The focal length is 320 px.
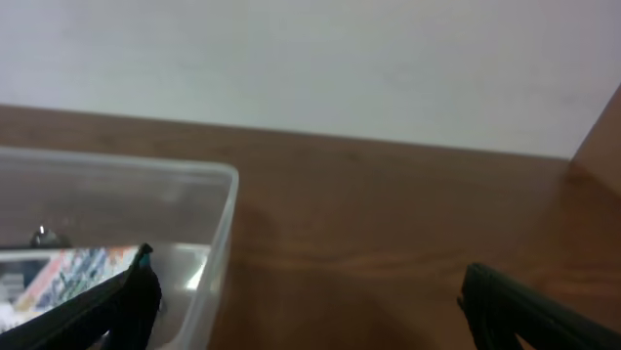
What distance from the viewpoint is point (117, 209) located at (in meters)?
0.315

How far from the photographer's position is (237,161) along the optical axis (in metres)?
0.501

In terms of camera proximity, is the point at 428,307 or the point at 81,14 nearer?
the point at 428,307

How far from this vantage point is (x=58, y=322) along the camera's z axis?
6.0cm

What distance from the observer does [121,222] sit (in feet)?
1.067

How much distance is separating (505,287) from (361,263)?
0.895 ft

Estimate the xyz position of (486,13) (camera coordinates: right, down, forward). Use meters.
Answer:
(0.282, -0.259, 0.504)

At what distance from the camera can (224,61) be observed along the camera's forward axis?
54.9 centimetres

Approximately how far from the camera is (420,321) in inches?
11.43

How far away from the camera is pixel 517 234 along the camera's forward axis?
16.37 inches

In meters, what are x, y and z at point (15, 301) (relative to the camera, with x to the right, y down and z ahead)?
(-0.206, 0.088, 0.217)

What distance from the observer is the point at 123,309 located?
78mm

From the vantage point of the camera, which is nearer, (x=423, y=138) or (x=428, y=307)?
(x=428, y=307)

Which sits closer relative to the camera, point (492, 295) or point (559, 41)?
point (492, 295)

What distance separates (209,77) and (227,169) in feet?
1.116

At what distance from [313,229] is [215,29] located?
0.375m

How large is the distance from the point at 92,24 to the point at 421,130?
609 millimetres

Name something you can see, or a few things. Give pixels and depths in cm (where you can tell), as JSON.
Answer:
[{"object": "pale wall", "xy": [310, 58], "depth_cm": 54.4}, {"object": "container", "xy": [221, 229]}]
